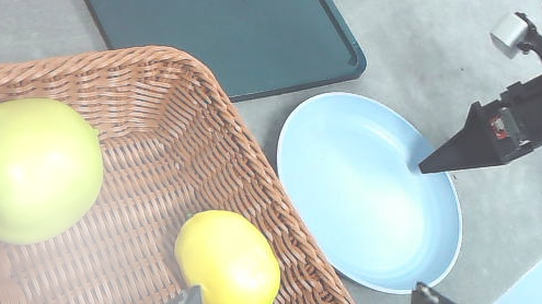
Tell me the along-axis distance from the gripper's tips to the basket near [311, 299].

176 millimetres.

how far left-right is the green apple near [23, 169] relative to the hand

Left by 141 millimetres.

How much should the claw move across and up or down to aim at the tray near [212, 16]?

Left by 89 millimetres / up by 71 millimetres.

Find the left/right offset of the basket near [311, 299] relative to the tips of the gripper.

Right by 2 millimetres.

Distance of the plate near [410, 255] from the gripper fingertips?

346 millimetres.

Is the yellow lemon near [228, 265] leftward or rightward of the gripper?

Left.

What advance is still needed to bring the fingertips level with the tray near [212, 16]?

384 millimetres.

